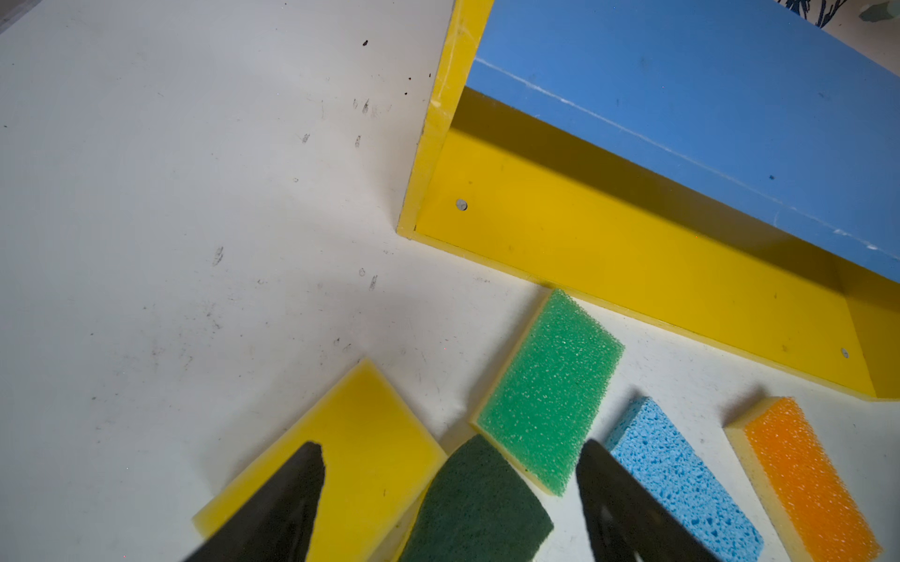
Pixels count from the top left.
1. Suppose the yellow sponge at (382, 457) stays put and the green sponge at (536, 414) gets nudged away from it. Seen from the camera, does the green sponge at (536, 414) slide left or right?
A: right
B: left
A
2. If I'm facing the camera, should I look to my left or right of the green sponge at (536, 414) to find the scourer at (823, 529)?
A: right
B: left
B
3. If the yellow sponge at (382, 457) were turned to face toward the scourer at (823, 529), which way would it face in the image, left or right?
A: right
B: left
A
